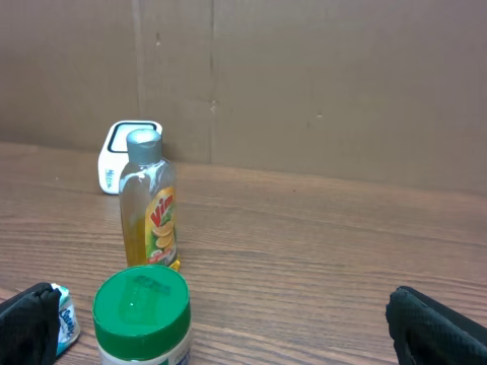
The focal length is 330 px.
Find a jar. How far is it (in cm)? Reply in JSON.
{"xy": [140, 307], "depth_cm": 21.4}
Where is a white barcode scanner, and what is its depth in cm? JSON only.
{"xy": [114, 156], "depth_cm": 51.2}
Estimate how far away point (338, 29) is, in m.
0.52
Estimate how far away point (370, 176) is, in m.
0.61
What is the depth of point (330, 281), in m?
0.37
